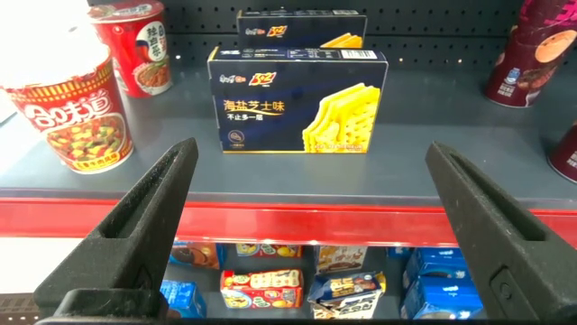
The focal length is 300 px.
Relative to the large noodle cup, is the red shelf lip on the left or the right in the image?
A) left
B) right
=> B
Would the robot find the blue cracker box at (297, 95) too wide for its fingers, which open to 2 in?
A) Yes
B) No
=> A
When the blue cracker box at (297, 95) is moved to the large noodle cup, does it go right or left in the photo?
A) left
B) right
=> A
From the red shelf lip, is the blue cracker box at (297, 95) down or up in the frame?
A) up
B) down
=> A
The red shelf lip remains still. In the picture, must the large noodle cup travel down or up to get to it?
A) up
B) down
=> B
